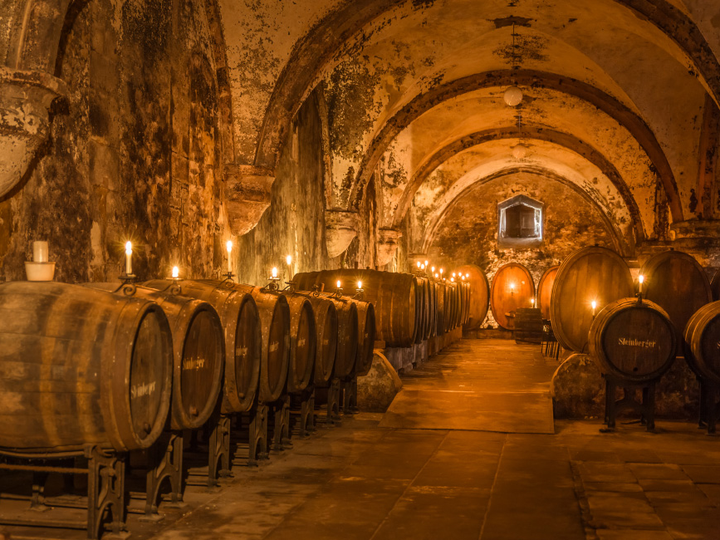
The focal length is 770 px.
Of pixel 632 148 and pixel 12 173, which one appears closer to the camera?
pixel 12 173

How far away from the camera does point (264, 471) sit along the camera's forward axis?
500 cm

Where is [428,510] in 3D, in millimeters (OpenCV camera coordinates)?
(362, 1278, 4111)

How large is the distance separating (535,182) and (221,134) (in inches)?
637

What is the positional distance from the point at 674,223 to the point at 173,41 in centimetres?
896

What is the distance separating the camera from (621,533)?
3.78m

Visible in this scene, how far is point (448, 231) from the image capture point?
23259 mm

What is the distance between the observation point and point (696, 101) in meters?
11.4

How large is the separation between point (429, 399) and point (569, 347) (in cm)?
217

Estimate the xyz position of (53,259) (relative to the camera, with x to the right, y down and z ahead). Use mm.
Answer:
(-1938, -66, 4884)

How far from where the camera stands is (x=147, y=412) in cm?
349

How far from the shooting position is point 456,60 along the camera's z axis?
12.4 metres

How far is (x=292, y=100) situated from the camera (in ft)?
27.4

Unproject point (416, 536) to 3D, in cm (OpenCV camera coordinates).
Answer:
(27, 126, 367)

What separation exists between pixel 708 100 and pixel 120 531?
1042 cm

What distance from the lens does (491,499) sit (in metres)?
4.38

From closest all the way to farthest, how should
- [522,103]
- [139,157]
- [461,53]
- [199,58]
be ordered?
[139,157], [199,58], [461,53], [522,103]

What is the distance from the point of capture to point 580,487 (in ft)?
15.5

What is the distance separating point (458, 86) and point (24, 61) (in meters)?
10.4

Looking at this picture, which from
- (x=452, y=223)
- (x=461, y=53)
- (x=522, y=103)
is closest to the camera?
(x=461, y=53)

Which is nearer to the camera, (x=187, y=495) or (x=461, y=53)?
(x=187, y=495)

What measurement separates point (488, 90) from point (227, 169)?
8.39m

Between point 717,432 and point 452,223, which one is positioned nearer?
point 717,432
